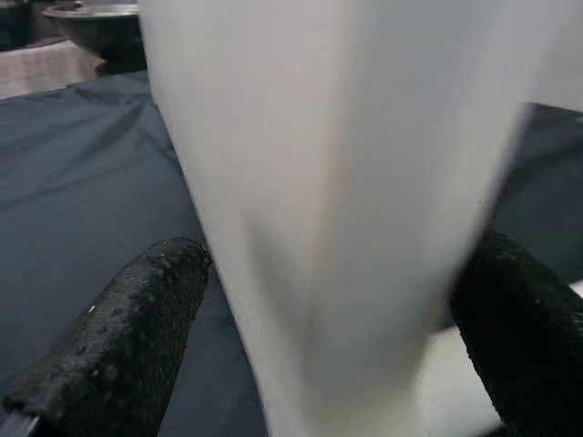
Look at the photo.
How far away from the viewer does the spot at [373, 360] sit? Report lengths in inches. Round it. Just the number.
3
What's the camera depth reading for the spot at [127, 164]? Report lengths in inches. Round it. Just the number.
15
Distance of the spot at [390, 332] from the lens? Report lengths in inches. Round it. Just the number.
3
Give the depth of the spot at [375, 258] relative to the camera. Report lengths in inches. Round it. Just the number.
3
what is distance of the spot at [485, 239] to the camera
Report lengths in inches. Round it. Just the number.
3
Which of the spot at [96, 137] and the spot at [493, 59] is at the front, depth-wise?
spot at [493, 59]
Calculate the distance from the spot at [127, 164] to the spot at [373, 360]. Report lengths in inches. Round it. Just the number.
14
